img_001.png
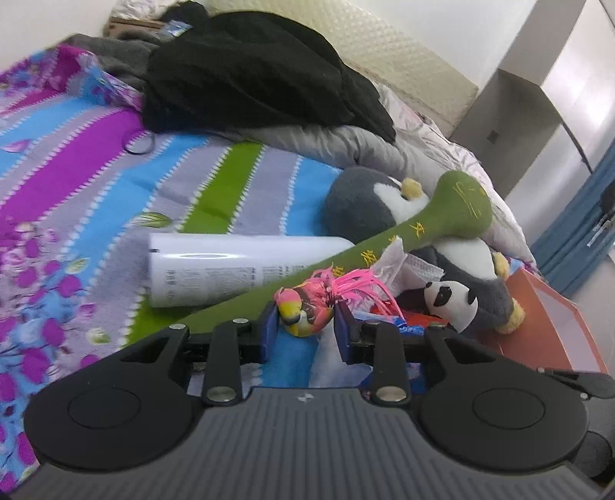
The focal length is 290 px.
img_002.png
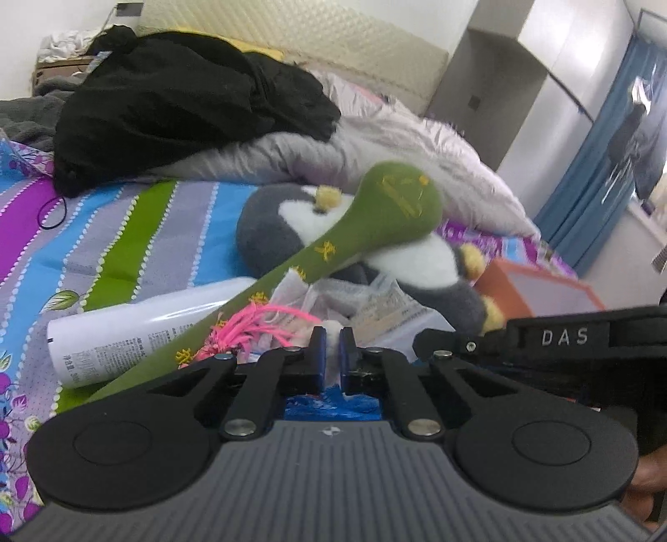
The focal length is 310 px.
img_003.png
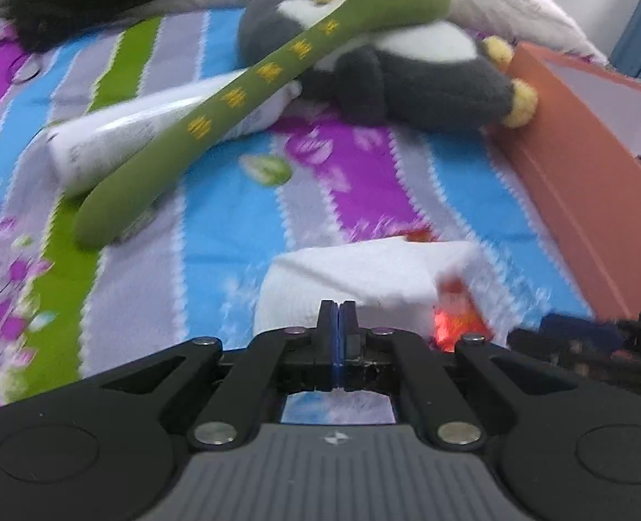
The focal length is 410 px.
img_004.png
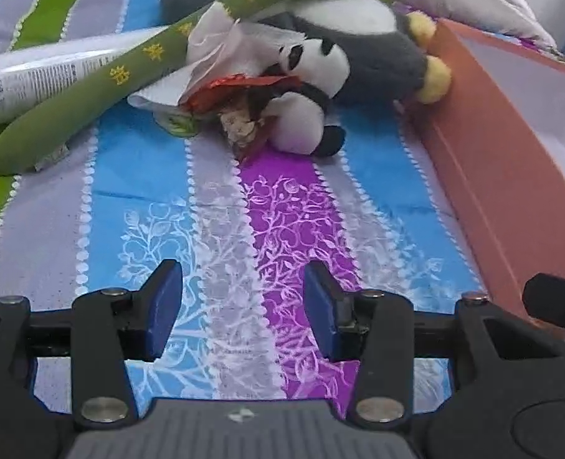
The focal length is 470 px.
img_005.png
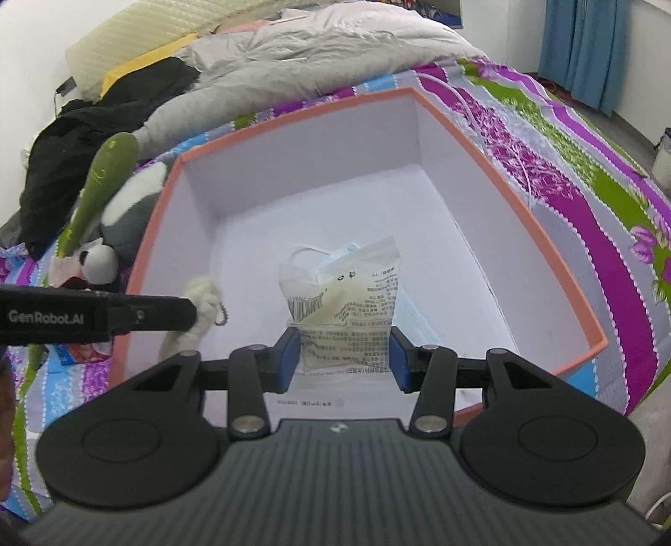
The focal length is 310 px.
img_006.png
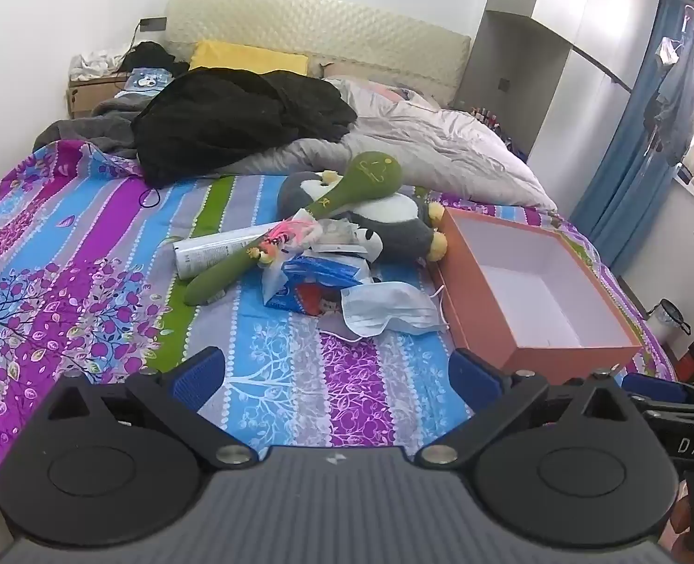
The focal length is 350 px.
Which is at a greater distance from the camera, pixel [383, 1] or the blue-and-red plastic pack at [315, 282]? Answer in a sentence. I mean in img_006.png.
Pixel [383, 1] is more distant.
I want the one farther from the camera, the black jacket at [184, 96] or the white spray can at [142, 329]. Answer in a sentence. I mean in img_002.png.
The black jacket is further away.
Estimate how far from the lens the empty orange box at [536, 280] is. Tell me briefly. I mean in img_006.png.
71.8cm or so.
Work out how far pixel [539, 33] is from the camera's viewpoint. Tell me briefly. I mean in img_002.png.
Approximately 106.7cm.
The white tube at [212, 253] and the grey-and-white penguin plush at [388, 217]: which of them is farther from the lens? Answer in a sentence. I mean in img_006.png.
The grey-and-white penguin plush is the farther one.
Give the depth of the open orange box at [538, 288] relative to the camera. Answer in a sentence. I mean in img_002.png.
It's about 41.3cm away.
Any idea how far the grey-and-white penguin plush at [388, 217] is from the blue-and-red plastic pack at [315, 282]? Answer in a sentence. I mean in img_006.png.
The distance is about 18.7cm.
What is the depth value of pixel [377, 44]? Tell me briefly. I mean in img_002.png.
145.5cm, roughly.
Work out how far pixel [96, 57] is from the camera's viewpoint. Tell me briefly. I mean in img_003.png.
37.9cm, roughly.
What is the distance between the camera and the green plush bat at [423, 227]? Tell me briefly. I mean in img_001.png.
29.3cm from the camera.
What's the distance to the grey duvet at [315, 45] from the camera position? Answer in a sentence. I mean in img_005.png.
Its depth is about 68.6cm.
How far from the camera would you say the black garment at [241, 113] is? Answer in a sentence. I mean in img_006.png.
The depth is 66.4cm.
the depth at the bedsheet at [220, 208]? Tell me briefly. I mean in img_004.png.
Close to 34.8cm.
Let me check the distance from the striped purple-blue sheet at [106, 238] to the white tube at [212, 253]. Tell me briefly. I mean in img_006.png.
22.6cm
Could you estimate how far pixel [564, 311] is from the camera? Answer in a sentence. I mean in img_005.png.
That's 15.2cm.
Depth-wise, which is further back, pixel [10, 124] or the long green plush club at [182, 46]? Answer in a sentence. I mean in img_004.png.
I'd go with the long green plush club at [182, 46].
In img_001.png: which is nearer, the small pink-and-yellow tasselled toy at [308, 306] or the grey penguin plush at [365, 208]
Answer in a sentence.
The small pink-and-yellow tasselled toy sits closer.
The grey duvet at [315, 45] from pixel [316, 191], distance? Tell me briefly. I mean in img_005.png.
Around 54.9cm.
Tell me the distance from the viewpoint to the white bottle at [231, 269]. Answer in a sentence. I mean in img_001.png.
That's 21.3cm.
